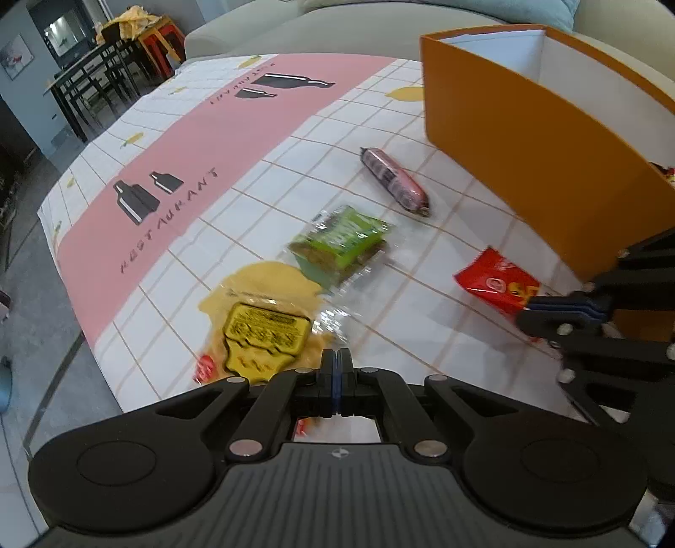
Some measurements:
Question: To grasp the pink sausage at (395, 181), what opening width is needed in inches?
Answer: 0.9

Question: From this vantage point, how far off is the yellow waffle packet at (262, 325) in inches?
Answer: 7.6

Question: what is distance of the tablecloth at (220, 139) to the camera
Report lengths in inches.
Answer: 15.0

Question: From the camera's point of view, is the green packet at (342, 245) or the pink sausage at (395, 181) farther away?
Answer: pink sausage

